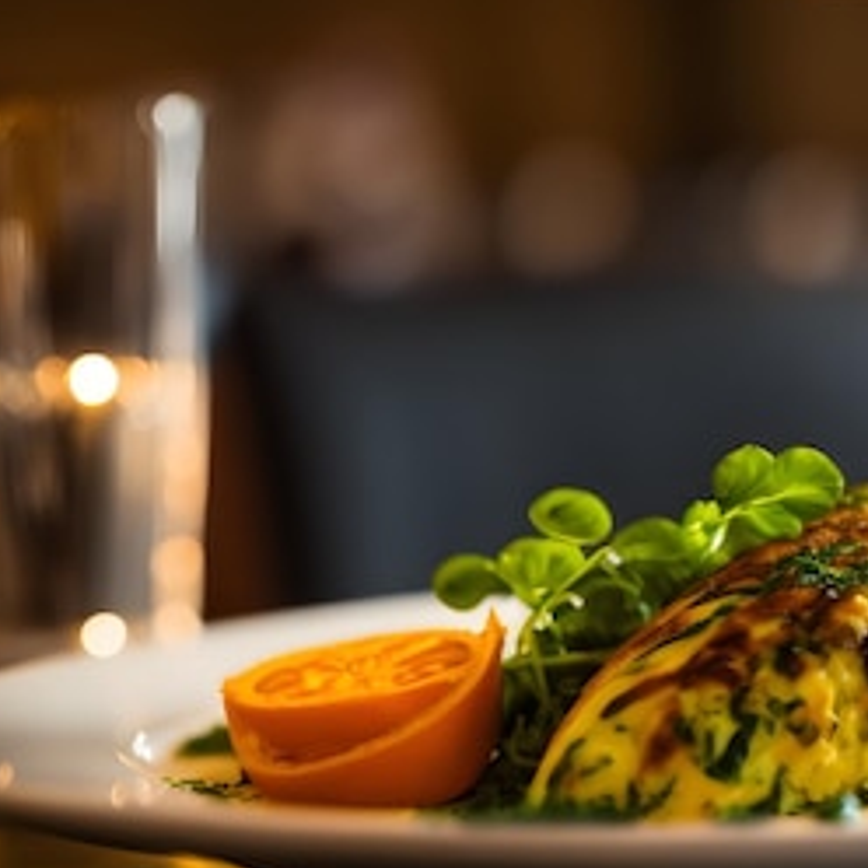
the white plate range from camera - 22.4 inches
camera range to the microgreen sprig - 28.1 inches
